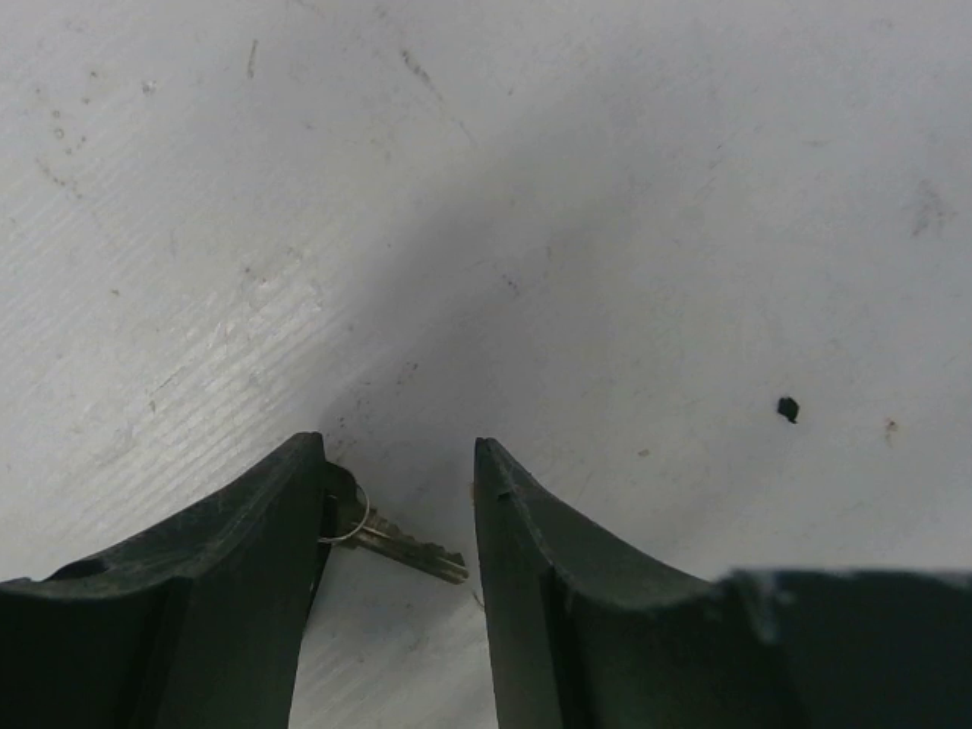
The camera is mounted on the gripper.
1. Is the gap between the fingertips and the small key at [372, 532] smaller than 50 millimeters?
Yes
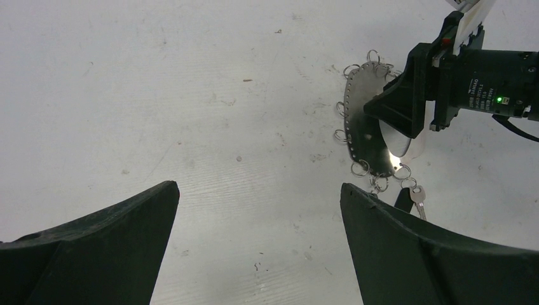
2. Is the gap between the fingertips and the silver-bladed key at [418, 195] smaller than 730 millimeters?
Yes
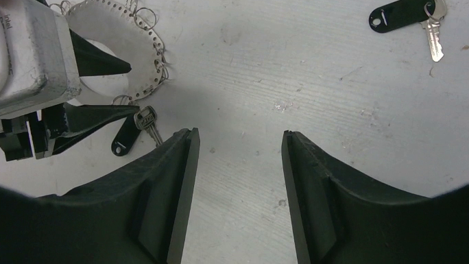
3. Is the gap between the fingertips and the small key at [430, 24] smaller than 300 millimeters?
Yes
